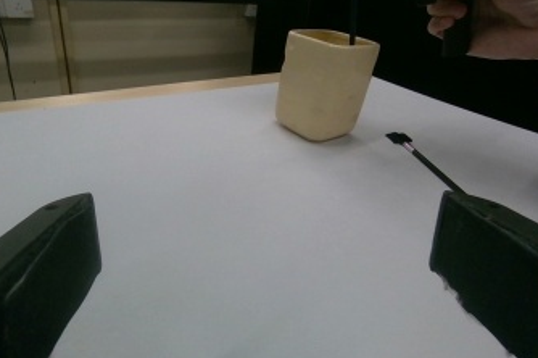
The cup measures 4 in across.
